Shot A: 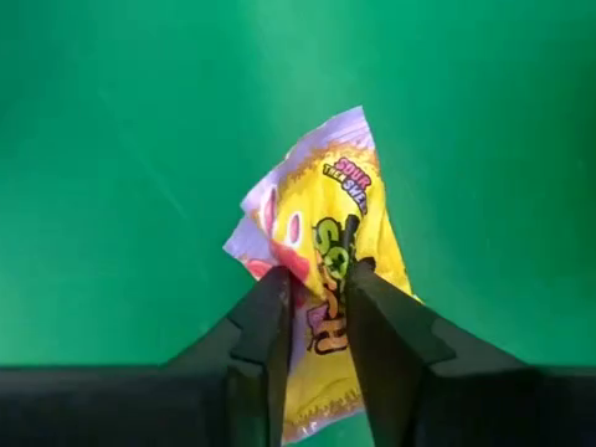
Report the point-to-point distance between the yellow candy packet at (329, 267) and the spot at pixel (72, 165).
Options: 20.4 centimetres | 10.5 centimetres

10.5 centimetres

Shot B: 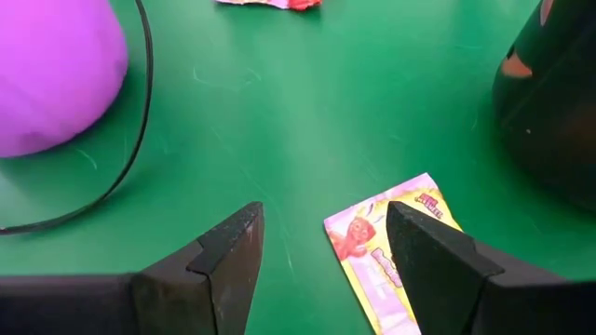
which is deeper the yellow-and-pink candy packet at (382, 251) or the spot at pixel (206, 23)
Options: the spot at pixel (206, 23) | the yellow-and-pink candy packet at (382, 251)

the spot at pixel (206, 23)

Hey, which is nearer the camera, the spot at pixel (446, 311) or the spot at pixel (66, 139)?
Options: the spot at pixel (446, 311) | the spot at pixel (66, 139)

the spot at pixel (446, 311)

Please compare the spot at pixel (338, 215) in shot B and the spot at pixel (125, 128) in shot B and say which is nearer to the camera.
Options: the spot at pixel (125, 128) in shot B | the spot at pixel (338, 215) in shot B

the spot at pixel (338, 215) in shot B

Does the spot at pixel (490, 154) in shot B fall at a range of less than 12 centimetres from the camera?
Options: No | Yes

No

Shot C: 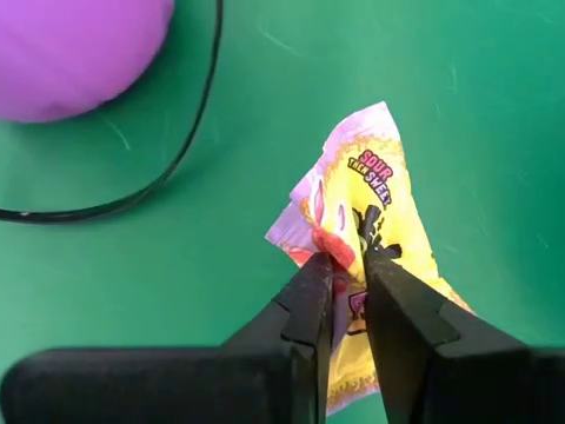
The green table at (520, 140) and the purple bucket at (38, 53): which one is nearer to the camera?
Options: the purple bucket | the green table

the purple bucket

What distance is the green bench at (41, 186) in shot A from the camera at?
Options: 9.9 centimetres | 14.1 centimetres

14.1 centimetres

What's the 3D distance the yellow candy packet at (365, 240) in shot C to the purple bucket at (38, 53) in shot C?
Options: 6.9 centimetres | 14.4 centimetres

14.4 centimetres

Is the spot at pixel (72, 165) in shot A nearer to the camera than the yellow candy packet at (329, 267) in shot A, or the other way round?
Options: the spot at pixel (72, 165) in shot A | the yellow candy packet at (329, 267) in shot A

the yellow candy packet at (329, 267) in shot A

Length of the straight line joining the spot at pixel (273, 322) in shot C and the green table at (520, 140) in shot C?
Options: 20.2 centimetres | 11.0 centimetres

20.2 centimetres

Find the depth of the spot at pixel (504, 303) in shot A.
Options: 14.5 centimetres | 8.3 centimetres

14.5 centimetres

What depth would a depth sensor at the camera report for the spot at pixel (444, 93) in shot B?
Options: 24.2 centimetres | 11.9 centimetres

24.2 centimetres

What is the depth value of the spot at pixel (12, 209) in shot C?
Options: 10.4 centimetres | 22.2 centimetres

22.2 centimetres

